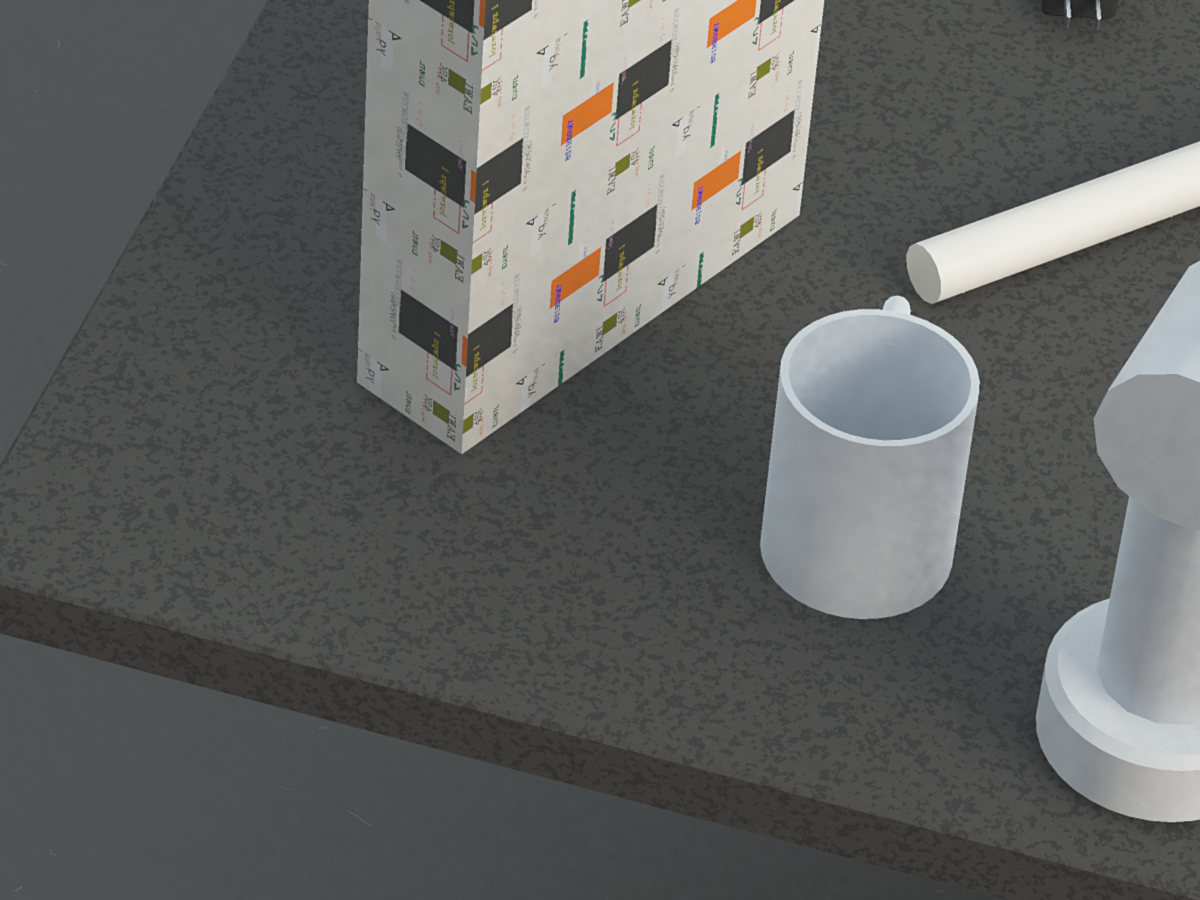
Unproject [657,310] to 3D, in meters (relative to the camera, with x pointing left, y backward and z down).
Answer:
(-0.023, -1.873, -0.055)

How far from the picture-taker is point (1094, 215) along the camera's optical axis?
1902mm

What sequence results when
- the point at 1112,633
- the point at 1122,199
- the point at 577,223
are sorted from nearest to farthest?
the point at 1112,633 → the point at 577,223 → the point at 1122,199

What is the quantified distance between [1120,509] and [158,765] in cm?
82.8

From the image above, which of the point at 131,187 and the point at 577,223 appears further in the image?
the point at 131,187

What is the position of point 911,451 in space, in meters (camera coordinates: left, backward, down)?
(-0.111, -1.706, 0.001)

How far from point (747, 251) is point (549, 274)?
137 mm

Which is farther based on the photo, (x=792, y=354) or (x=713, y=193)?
(x=713, y=193)

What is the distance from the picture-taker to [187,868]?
245.7 cm

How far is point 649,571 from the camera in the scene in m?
1.775

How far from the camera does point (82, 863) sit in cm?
245.5

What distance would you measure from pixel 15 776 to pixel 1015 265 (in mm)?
804

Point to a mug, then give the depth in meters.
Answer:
(859,492), 1.718 meters

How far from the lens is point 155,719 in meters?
2.530

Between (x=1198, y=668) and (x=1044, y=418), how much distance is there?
0.204m

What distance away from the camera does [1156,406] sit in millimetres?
1577

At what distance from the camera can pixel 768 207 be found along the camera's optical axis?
1.899 metres

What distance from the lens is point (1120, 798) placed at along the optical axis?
169.1 centimetres
